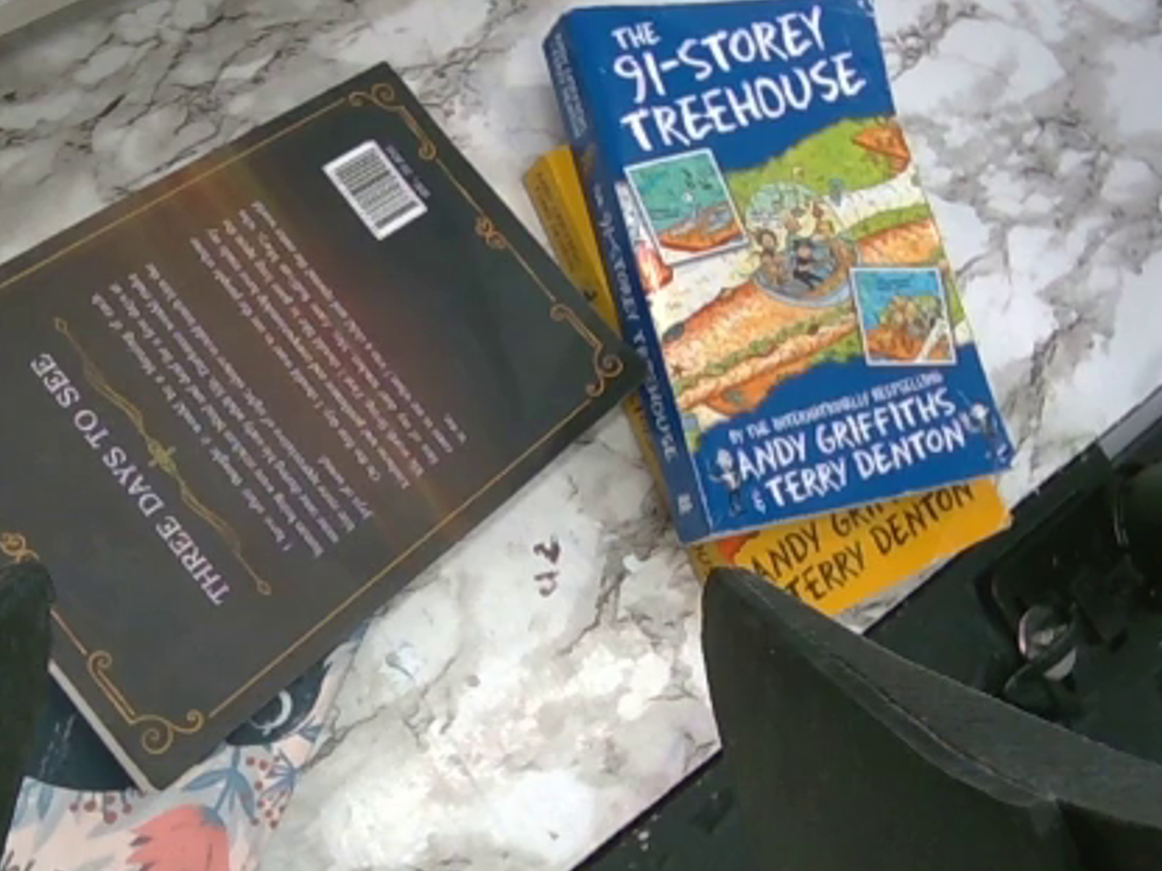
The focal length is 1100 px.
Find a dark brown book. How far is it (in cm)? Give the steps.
Pixel: (252, 392)
Endpoints: (104, 213), (397, 587)
Size in the image = √((397 − 104)² + (587 − 213)²) = 475 px
Actual size ≈ 14.3 cm
Distance = focal length × actual size / size in the image = 1100 × 14.3 / 475 = 33.1 cm
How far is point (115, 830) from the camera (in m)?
0.30
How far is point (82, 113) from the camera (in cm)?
37.1
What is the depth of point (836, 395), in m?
0.39
